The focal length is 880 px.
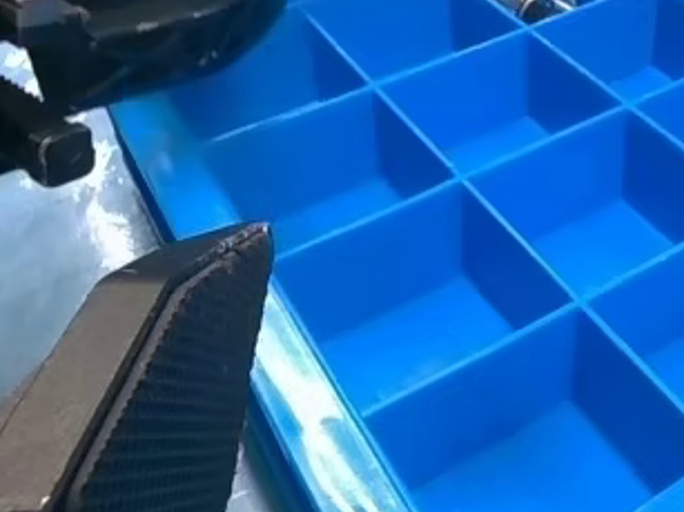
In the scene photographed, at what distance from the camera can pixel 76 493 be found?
0.066 metres

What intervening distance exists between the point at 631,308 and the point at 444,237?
0.054m

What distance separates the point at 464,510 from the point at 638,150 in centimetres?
11.3

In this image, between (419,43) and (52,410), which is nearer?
(52,410)

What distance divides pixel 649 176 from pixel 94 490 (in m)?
0.214

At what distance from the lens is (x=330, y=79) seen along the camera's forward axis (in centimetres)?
29.1

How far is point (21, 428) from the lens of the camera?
0.230 feet

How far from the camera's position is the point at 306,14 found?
0.949 feet

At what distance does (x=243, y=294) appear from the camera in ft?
0.322

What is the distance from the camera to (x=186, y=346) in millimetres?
82

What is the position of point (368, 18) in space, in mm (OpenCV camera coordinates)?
(9, -82, 301)

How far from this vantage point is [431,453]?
0.208m

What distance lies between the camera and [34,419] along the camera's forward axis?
0.070 m

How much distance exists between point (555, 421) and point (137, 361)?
6.42 inches

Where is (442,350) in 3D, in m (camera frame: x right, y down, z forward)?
(0.027, 0.025, 0.238)

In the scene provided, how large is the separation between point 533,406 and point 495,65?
0.383 ft

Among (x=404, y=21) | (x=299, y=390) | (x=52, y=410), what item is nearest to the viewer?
(x=52, y=410)

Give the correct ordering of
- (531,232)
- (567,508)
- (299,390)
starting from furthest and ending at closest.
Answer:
(531,232), (567,508), (299,390)

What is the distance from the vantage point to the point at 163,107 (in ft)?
0.824

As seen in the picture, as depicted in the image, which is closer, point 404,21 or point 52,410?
point 52,410

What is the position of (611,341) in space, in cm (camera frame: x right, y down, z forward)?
(6.0, 1.9, 19.3)

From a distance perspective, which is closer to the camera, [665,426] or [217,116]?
[665,426]
